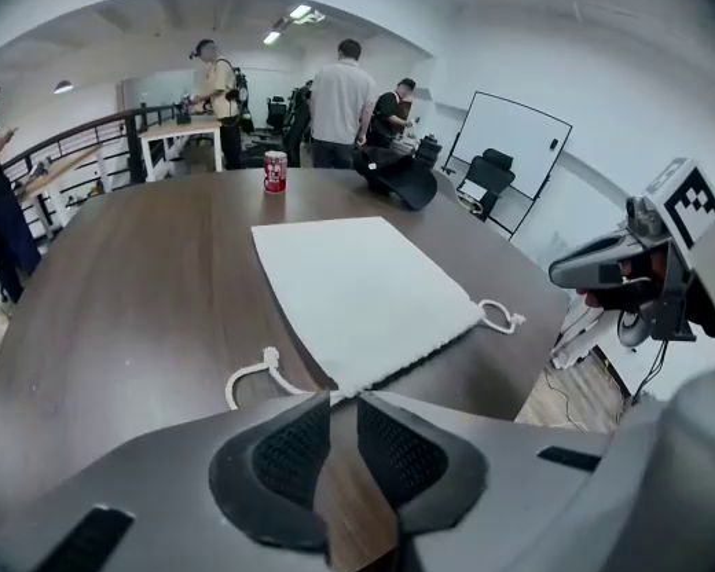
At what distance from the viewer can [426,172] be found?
565mm

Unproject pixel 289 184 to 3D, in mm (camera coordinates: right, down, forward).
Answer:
(-177, -267, 498)

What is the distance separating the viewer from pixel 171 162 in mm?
1926

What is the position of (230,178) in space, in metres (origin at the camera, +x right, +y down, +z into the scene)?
(-0.341, -0.296, 0.469)

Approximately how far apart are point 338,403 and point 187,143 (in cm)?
613.7

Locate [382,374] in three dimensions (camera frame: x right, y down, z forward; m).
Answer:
(0.025, 0.085, 0.188)

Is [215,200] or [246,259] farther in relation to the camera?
[215,200]

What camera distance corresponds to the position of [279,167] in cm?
39.8

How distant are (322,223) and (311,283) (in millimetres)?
162

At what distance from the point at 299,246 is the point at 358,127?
173.1cm

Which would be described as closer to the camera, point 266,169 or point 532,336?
point 532,336

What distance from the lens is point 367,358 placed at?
0.197 m

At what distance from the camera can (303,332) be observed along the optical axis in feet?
0.668

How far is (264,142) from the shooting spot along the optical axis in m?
1.565

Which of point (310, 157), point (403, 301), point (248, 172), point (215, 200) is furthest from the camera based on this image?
point (310, 157)

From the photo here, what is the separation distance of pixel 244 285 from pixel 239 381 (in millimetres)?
122

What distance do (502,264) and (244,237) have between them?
1.861 feet

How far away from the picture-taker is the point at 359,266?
0.301 m

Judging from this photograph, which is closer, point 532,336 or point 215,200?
point 532,336

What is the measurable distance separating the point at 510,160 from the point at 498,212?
0.617 m

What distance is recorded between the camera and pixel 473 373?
22.3 centimetres

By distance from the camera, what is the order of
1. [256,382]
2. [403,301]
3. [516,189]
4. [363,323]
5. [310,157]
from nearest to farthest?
[256,382], [363,323], [403,301], [516,189], [310,157]

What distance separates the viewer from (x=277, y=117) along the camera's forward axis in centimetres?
476.6
